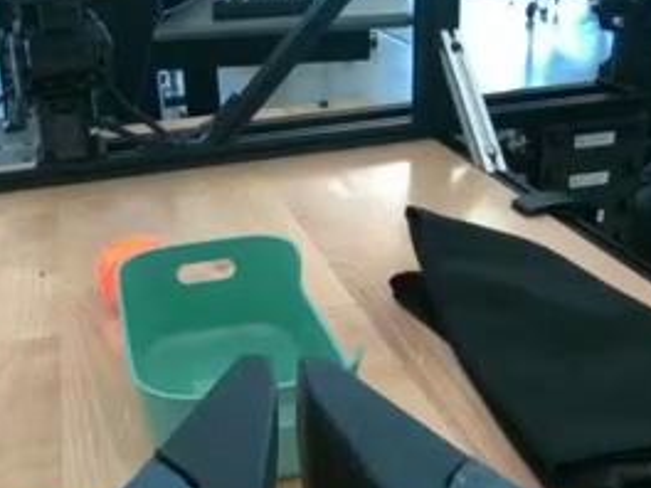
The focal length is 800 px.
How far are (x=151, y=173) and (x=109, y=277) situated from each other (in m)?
0.278

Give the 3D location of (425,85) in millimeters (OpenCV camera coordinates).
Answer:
(97, -160, 827)

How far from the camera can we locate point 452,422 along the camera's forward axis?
410 mm

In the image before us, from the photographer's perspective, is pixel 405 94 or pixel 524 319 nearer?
pixel 524 319

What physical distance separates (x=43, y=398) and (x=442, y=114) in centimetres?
52.9

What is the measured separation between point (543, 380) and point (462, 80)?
1.393 feet

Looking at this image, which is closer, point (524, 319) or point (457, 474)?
point (457, 474)

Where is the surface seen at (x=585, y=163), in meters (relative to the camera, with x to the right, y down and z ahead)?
(0.277, -0.087, 0.912)

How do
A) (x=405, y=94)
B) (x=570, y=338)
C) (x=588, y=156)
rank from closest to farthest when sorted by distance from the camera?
(x=570, y=338), (x=588, y=156), (x=405, y=94)

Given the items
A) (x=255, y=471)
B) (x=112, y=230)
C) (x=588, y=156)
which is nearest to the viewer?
(x=255, y=471)

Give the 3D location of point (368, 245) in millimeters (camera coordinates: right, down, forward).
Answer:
(30, 1, 605)

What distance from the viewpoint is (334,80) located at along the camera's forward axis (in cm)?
106.7

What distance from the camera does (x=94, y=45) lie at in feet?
2.277

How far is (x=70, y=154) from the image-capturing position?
0.740m

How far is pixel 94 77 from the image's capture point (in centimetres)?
71.2

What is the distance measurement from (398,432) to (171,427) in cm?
28.2

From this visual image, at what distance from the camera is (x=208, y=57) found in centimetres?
114.8

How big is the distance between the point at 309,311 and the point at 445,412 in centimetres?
9.1

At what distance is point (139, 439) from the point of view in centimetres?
39.4

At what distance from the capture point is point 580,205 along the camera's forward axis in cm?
65.9

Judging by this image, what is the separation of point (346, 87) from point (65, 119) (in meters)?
0.413

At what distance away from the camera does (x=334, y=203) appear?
2.249 feet
